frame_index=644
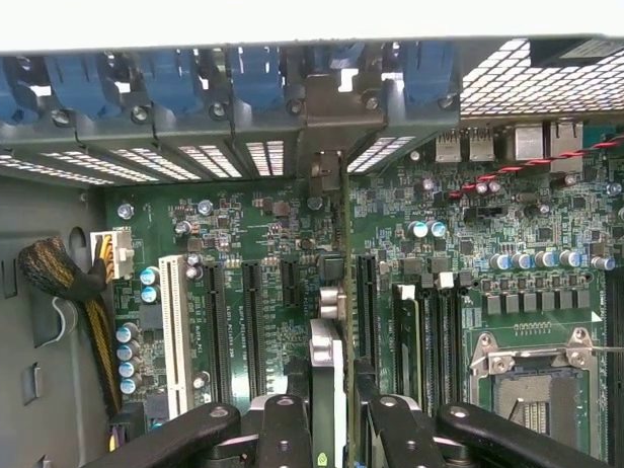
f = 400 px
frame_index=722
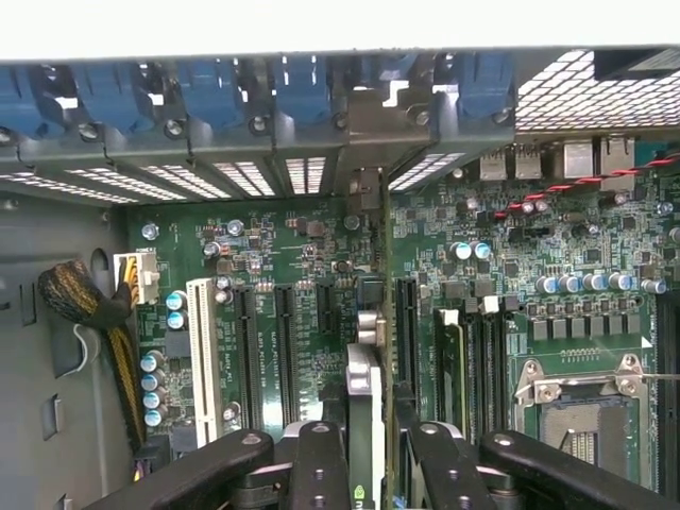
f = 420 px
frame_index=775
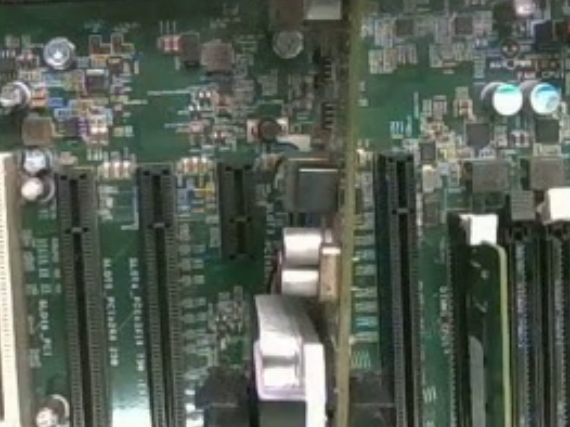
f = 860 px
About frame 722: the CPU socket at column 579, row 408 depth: 22.4 cm
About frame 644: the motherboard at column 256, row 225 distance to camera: 21.5 cm
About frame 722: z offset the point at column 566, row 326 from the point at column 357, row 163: 9.0 cm
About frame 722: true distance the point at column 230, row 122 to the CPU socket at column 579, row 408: 23.0 cm
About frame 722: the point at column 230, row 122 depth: 9.7 cm
